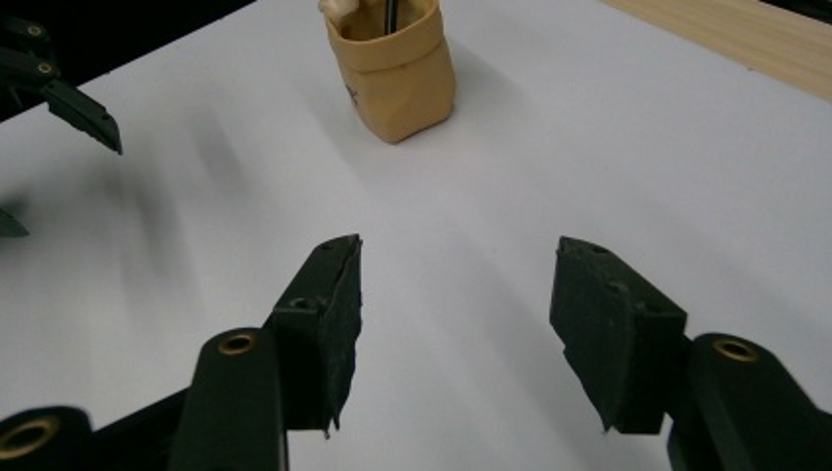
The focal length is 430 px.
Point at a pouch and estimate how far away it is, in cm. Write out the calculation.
Pixel: (397, 75)
Edge pixels: (342, 75), (448, 53)
Size in pixels = √((448 − 342)² + (75 − 53)²) = 108 px
Real size ≈ 6.5 cm
Distance = focal length × real size ÷ size in pixels = 430 × 6.5 ÷ 108 = 25.9 cm
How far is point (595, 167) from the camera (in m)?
0.241
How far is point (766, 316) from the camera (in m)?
0.179
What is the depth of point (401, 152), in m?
0.283
